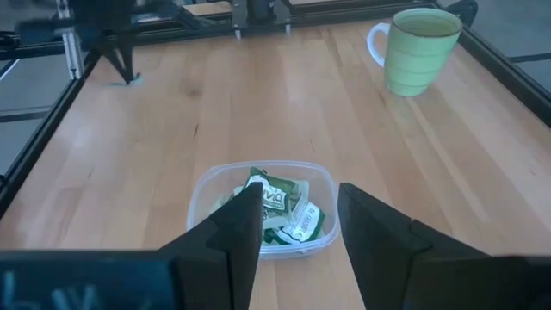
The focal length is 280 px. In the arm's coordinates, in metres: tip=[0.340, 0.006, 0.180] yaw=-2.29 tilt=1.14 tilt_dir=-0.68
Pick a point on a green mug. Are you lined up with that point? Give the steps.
Green mug: pixel (424, 31)
Where the gripper would land if it went straight down: below the picture
Error right in the picture: about 0.183 m
Error up in the picture: about 0.313 m
Picture right, in the arm's axes = (cos(yaw), sin(yaw)) = (cos(-2.29), sin(-2.29)) = (-0.659, -0.752)
Picture up, in the arm's axes = (-sin(yaw), cos(yaw)) = (0.752, -0.659)
Move = error right * picture right + error up * picture up = 0.183 * (-0.659, -0.752) + 0.313 * (0.752, -0.659) = (0.115, -0.344) m
Goal = tip + move = (0.340, 0.006) + (0.115, -0.344) = (0.455, -0.338) m
Length of the move = sqrt(0.115^2 + (-0.344)^2) = 0.363 m
Lined up (within 0.02 m)? 0.363 >= 0.02, so no
